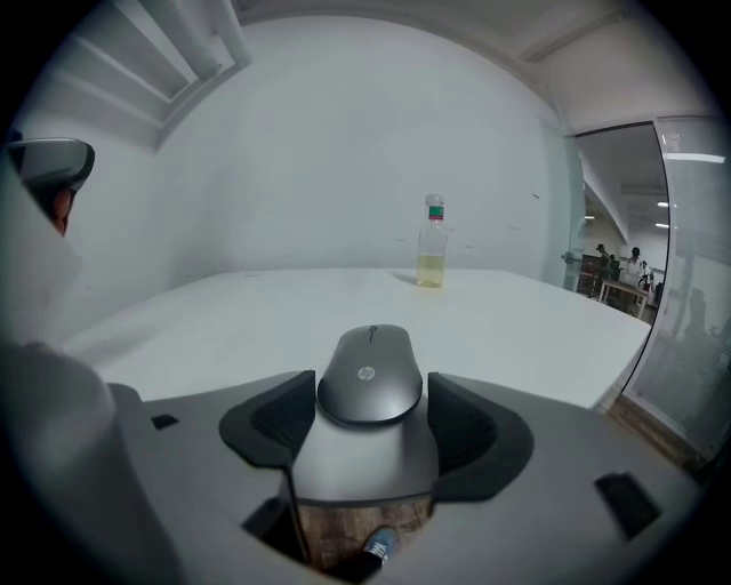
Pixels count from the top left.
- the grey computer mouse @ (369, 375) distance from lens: 4 in.
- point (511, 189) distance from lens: 30 in.
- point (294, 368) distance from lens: 5 in.
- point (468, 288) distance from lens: 14 in.
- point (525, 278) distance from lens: 20 in.
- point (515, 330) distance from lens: 7 in.
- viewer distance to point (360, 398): 3 in.
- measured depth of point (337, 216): 26 in.
